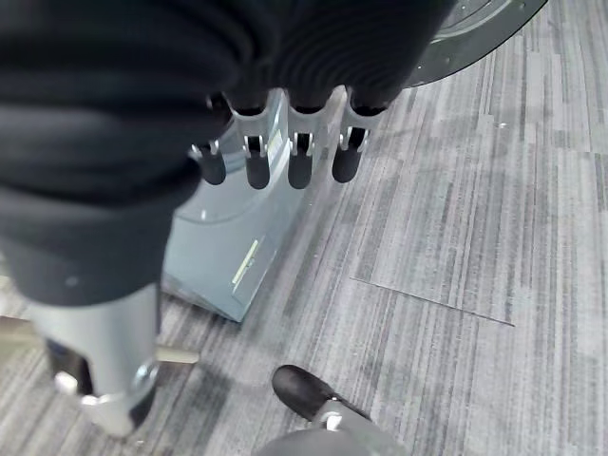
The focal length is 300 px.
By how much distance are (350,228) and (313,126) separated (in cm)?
54.2

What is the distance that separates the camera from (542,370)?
493mm

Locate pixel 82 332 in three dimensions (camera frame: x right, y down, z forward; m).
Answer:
(-0.063, 0.025, 0.087)

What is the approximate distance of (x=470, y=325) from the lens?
0.542 meters

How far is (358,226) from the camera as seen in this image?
0.674m

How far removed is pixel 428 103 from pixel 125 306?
3.053ft

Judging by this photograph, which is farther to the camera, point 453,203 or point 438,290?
point 453,203

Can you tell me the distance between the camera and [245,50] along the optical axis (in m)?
0.061

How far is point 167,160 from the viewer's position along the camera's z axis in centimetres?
6.6

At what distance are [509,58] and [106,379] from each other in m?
1.161

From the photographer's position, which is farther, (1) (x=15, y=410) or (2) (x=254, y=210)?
(1) (x=15, y=410)

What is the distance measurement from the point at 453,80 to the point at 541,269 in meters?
0.584

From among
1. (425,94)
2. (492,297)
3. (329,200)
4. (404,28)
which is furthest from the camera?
(425,94)

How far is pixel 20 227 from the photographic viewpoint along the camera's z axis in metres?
0.060

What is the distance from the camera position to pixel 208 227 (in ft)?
1.429

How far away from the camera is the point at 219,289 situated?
51.5cm

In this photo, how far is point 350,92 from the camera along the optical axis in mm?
101

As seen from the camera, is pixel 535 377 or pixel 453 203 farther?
pixel 453 203

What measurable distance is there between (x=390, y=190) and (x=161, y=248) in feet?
2.248

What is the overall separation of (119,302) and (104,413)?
72 mm

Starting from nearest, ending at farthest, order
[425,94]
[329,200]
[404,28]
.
[404,28] → [329,200] → [425,94]

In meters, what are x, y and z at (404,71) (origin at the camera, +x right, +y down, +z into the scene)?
(0.028, -0.045, 0.077)

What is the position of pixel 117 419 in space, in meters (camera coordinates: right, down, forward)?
(-0.076, 0.073, 0.125)
